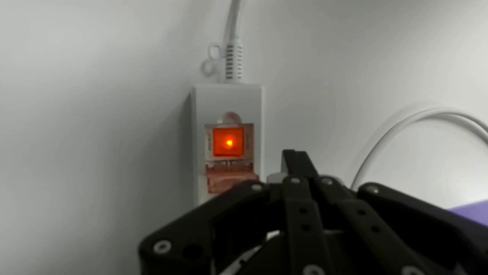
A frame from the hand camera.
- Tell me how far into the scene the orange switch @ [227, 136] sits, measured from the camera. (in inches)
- Approximately 7.2 inches
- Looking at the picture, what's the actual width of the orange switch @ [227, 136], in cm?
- Approximately 2.0 centimetres
